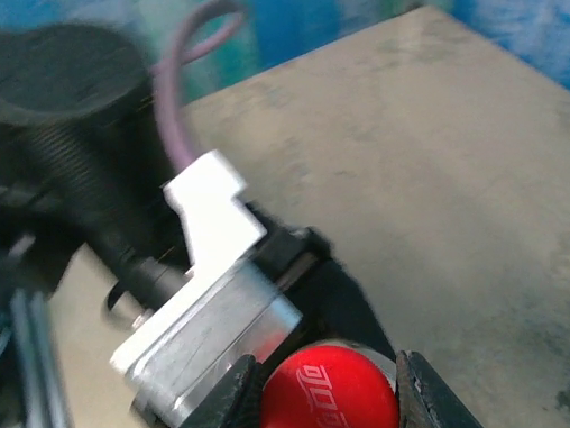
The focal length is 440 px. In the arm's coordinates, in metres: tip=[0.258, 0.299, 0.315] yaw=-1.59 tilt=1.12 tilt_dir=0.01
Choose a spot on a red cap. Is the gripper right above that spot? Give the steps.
Red cap: at (327, 420)
Going straight down, the gripper lands at: (331, 376)
Offset right in the image: about -0.001 m
Offset up in the image: about -0.011 m
Image right, in the arm's axes = (cos(yaw), sin(yaw)) = (cos(-1.59), sin(-1.59)) = (-0.019, -1.000)
Image up, in the arm's axes = (-sin(yaw), cos(yaw)) = (1.000, -0.019)
Move = offset right * image right + offset up * image up = -0.001 * (-0.019, -1.000) + (-0.011) * (1.000, -0.019) = (-0.011, 0.001) m
Target = tip + move = (0.258, 0.299) + (-0.011, 0.001) = (0.247, 0.300) m
Length of the move = sqrt((-0.011)^2 + 0.001^2) = 0.011 m
Lined up (within 0.02 m)? 0.011 < 0.02, so yes
